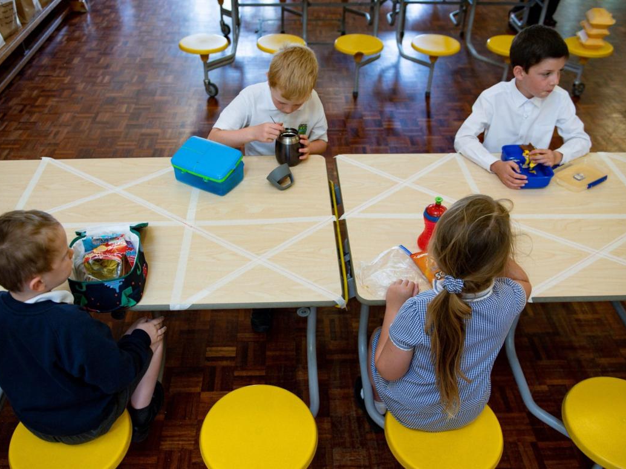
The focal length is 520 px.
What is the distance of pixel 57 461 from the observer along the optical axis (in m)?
1.24

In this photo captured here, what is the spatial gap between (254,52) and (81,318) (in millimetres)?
3534

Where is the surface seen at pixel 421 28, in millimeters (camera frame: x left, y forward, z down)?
(-1011, 4817, -1921)

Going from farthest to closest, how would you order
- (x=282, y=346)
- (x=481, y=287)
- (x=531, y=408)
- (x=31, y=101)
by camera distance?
(x=31, y=101) → (x=282, y=346) → (x=531, y=408) → (x=481, y=287)

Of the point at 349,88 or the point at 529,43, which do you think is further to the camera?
the point at 349,88

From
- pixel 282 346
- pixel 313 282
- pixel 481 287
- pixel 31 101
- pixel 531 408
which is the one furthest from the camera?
pixel 31 101

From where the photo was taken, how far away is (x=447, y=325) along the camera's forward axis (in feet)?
3.81

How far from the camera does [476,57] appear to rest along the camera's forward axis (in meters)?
4.23

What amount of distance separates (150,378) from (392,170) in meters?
1.09

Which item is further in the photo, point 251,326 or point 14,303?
point 251,326

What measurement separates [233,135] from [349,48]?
203cm

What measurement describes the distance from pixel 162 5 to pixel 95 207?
162 inches

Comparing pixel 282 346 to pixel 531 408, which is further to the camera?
pixel 282 346

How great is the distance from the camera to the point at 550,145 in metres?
3.29

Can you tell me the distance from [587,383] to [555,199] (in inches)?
24.8

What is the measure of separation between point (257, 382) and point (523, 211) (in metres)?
1.14

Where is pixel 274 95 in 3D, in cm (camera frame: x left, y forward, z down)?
(14, 189, -51)

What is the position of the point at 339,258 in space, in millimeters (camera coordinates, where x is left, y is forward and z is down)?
(-82, 1587, 75)

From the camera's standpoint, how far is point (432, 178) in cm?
186

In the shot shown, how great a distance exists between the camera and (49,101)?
3.59 metres

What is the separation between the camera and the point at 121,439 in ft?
4.28

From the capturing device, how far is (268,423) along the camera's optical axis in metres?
1.32

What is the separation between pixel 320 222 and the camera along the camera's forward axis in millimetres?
1635
